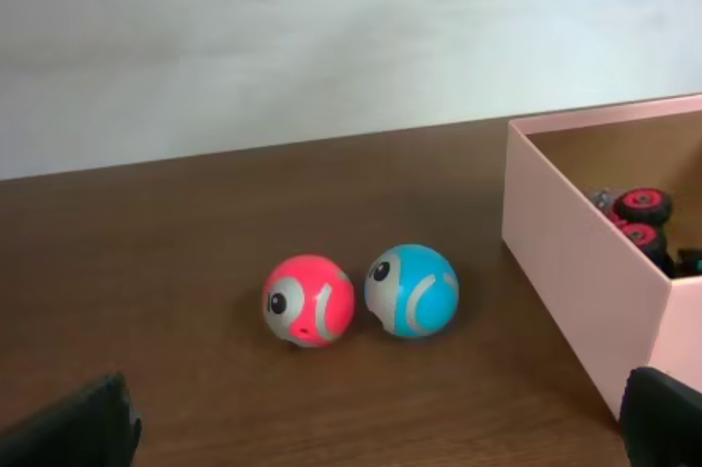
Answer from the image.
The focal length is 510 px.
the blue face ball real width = 57 mm.
